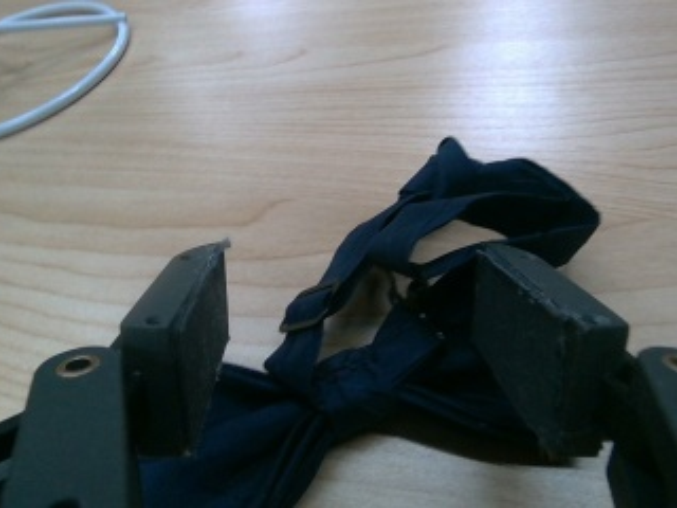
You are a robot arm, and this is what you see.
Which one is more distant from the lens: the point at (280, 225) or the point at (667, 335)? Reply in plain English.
The point at (280, 225) is further away.
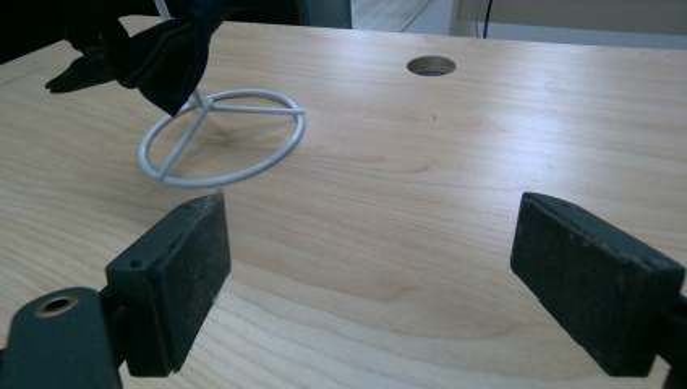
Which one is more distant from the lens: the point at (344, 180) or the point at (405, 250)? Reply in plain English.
The point at (344, 180) is further away.
